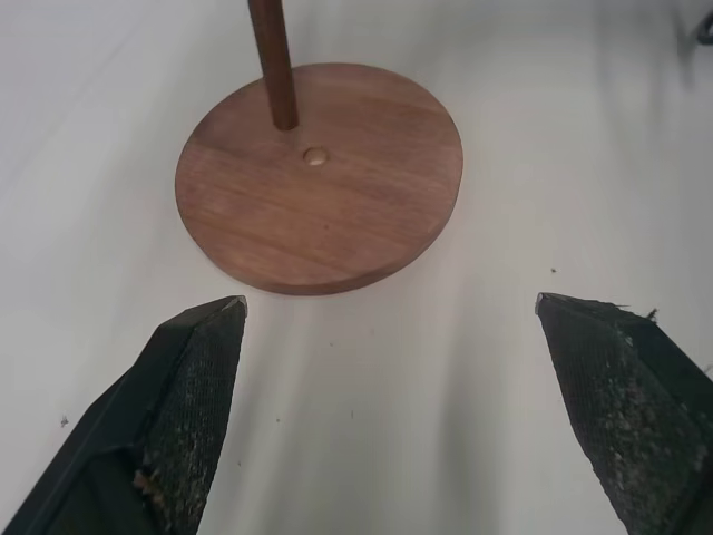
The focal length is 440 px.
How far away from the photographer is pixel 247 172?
21.7cm

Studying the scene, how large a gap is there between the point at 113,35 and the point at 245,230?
221 mm

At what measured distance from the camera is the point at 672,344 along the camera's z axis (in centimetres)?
6.9

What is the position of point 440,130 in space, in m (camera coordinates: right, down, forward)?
(0.042, -0.069, 0.218)

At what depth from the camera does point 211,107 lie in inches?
10.13

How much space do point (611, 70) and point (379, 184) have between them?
152mm

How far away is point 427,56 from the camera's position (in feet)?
0.852

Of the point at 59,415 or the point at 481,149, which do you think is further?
the point at 481,149

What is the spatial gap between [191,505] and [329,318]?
0.394 feet

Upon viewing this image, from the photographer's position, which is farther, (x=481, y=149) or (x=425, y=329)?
(x=481, y=149)

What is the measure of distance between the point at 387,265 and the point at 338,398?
58mm

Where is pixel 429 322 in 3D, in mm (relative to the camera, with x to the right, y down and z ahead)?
(30, 22, 182)

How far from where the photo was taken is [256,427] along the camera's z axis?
0.552 ft

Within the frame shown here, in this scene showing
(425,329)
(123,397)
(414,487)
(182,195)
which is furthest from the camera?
(182,195)

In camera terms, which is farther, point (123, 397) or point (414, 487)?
point (414, 487)

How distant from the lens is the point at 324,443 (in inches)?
6.42

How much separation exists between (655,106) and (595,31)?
65 mm

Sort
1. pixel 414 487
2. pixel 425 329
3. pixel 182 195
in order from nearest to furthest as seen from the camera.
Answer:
1. pixel 414 487
2. pixel 425 329
3. pixel 182 195

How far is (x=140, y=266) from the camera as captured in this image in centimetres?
21.0

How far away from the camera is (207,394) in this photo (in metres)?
0.079

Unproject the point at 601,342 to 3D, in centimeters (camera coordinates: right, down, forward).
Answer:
(4.3, 1.3, 7.7)

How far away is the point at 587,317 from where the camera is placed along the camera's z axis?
0.082 m
